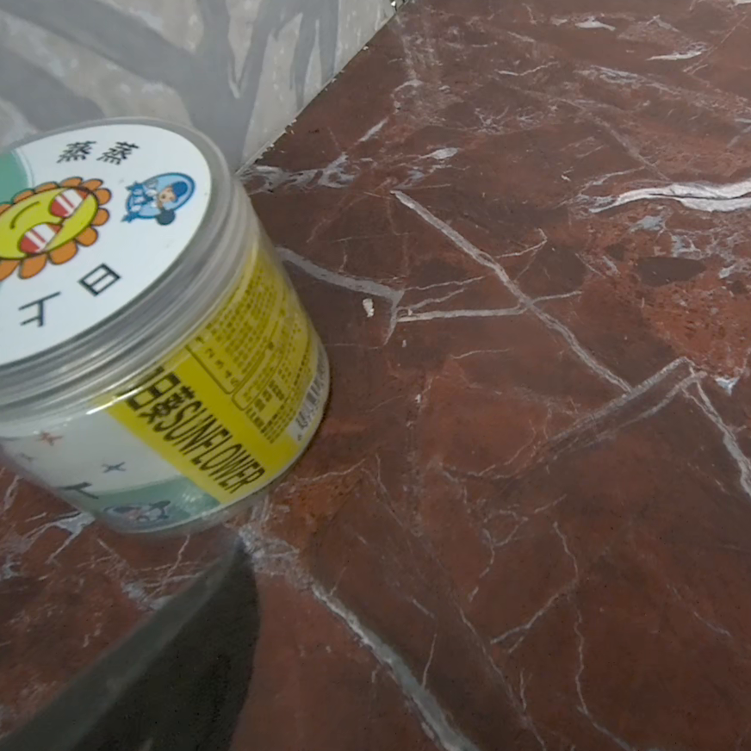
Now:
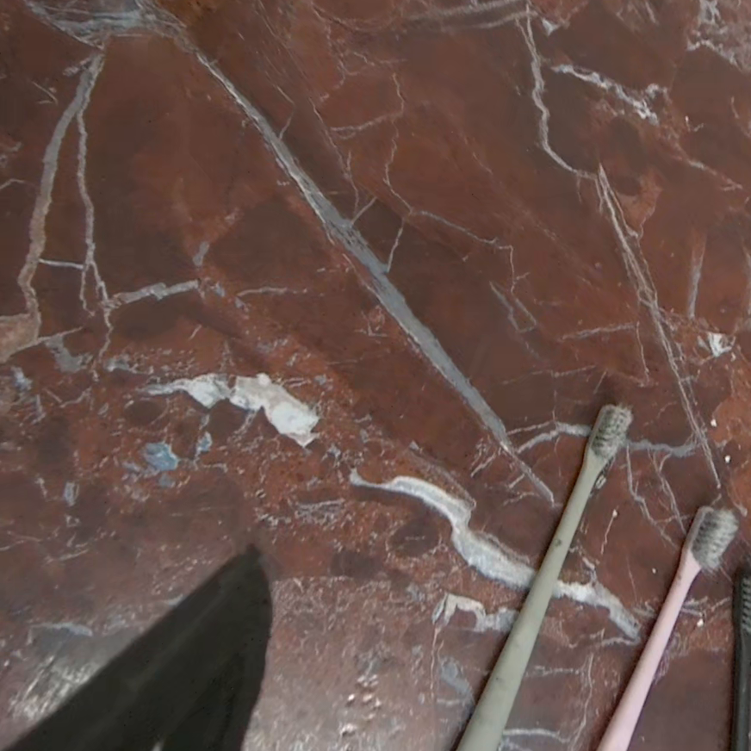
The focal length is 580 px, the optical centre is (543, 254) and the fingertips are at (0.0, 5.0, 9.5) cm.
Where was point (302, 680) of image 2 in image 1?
out of view
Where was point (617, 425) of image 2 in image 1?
out of view
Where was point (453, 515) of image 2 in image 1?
out of view
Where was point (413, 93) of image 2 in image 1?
[586, 542]
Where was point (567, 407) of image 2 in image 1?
out of view
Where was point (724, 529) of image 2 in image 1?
out of view
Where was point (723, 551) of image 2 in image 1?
out of view
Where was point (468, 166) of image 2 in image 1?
[694, 636]
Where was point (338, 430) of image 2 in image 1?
out of view
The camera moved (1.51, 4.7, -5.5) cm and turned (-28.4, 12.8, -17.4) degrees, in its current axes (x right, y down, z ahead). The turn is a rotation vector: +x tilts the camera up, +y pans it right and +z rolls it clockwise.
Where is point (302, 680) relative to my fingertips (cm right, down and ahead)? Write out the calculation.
Match in image 1: out of view, so can't triangulate
Depth by eye ≈ 19.3 cm
Right of the camera ≈ -8.0 cm
Down from the camera ≈ 13.3 cm
Offset = (right, down, depth) − fingertips = (-8.0, 13.3, 19.3) − (0.0, 5.0, 9.5) = (-8.0, 8.3, 9.8) cm
Between the fingers? no
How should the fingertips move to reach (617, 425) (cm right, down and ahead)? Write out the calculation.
Match in image 1: out of view, so can't triangulate
Depth by eye ≈ 22.7 cm
Right of the camera ≈ 2.9 cm
Down from the camera ≈ 6.3 cm
Offset = (right, down, depth) − fingertips = (2.9, 6.3, 22.7) − (0.0, 5.0, 9.5) = (2.9, 1.3, 13.2) cm
Between the fingers? no
